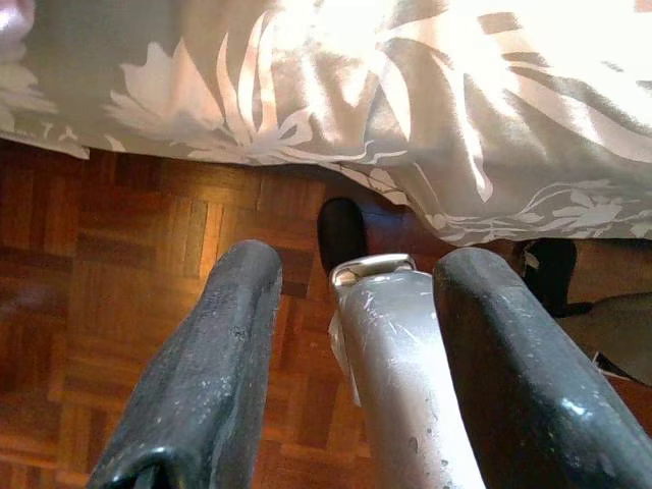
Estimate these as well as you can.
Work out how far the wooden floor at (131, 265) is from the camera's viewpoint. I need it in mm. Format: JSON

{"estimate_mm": 666}

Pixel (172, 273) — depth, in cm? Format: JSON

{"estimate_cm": 66.7}

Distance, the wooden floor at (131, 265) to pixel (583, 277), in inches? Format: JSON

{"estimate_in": 28.9}

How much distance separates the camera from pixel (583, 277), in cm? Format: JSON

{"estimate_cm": 66.6}

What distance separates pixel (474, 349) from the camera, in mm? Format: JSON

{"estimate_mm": 80}

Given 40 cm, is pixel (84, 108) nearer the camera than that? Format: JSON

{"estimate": true}

